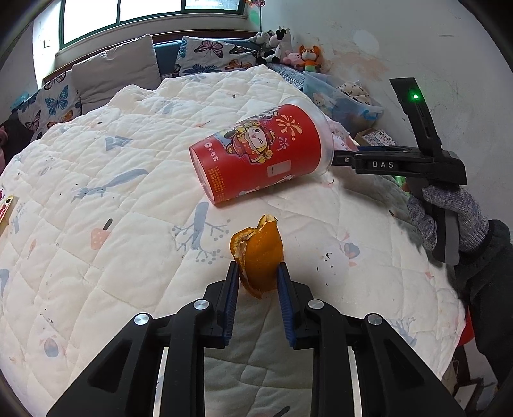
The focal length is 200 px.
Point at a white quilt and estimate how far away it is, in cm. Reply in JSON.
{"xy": [116, 151], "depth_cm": 21.0}
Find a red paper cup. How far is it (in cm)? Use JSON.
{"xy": [285, 142], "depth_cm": 15.4}
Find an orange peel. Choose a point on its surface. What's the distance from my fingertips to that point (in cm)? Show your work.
Where the fingertips would meet: pixel (255, 269), depth ~ 13.1 cm
Orange peel: pixel (257, 249), depth ~ 11.7 cm
Forward = object depth - fingertip depth = 11.7 - 13.1 = -1.4 cm
Right of the fingertips ~ 0.1 cm
Down from the fingertips ~ -1.6 cm
Total distance = sqrt(forward**2 + right**2 + down**2) = sqrt((-1.4)**2 + 0.1**2 + (-1.6)**2) = 2.1 cm
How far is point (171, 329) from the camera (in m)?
0.060
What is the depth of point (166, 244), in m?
0.154
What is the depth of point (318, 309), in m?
0.072
